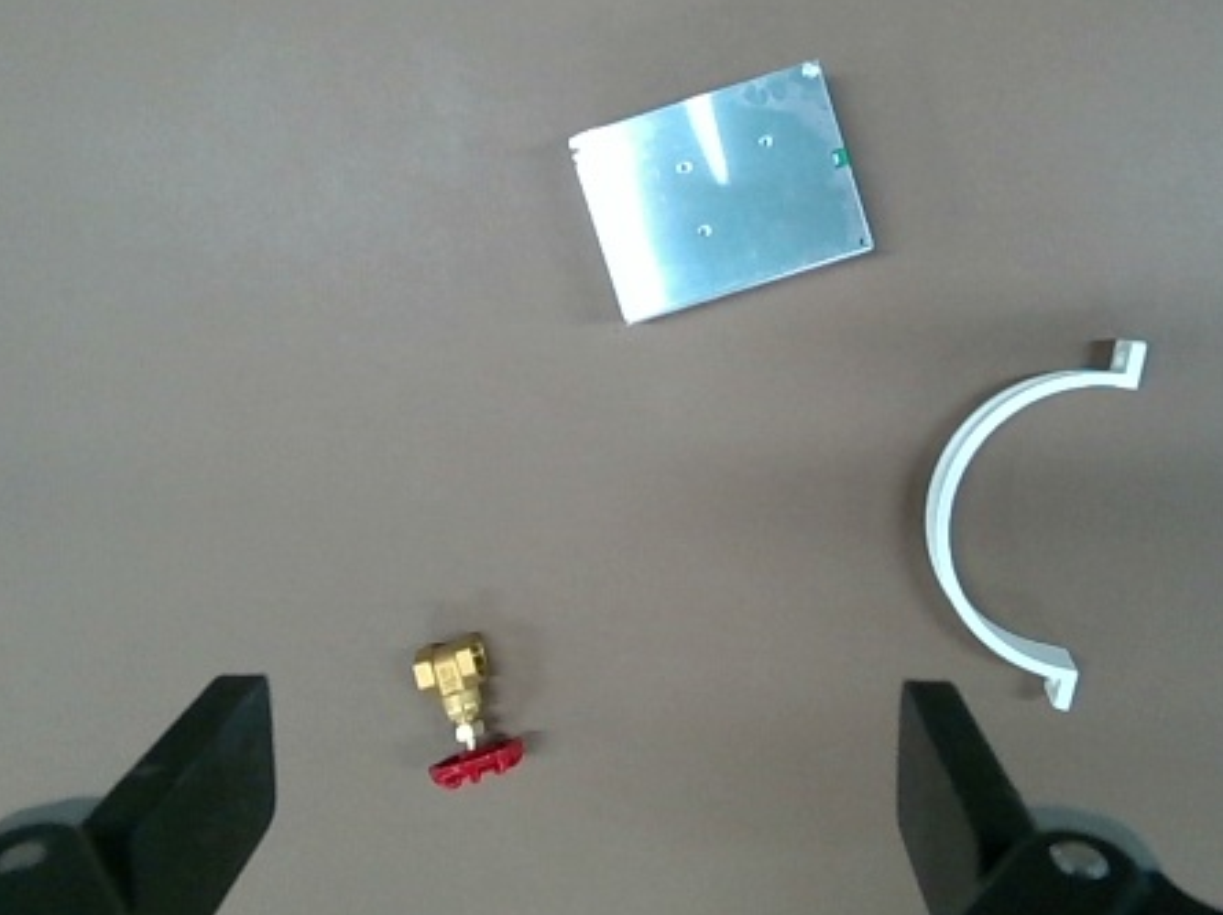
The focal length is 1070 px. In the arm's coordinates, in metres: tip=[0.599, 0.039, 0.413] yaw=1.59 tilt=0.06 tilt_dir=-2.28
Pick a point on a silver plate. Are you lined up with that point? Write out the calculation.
Silver plate: at (718, 193)
Going straight down, the gripper lands at: (666, 411)
Gap right in the picture ≈ 0.029 m
Gap up in the picture ≈ 0.113 m
Picture right, in the arm's axes = (cos(yaw), sin(yaw)) = (cos(1.59), sin(1.59)) = (-0.019, 1.000)
Picture up, in the arm's axes = (-sin(yaw), cos(yaw)) = (-1.000, -0.019)
Move = gap right × picture right + gap up × picture up = 0.029 × (-0.019, 1.000) + 0.113 × (-1.000, -0.019) = (-0.114, 0.027) m
Goal = tip + move = (0.599, 0.039) + (-0.114, 0.027) = (0.485, 0.066) m
Distance to move = √((-0.114)² + 0.027²) = 0.117 m
Lined up (within 0.02 m)? 0.117 ≥ 0.02, so no
